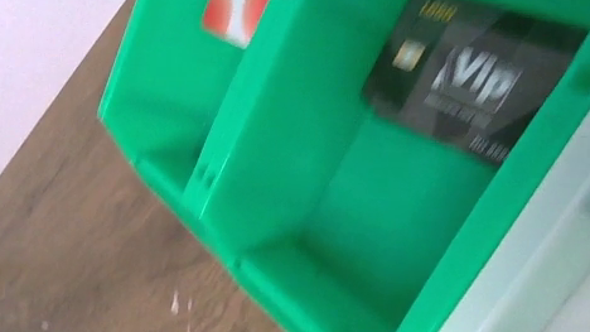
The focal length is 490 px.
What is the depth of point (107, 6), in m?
0.461
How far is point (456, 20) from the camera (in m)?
0.201
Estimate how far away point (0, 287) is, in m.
0.638
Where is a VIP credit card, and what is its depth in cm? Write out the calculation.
Pixel: (467, 70)
Edge pixels: (441, 140), (497, 6)
Span in the image = √((497 - 441)² + (140 - 6)²) = 145 px
True span ≈ 5.5 cm
Distance = focal length × true span / span in the image = 490 × 5.5 / 145 = 18.6 cm
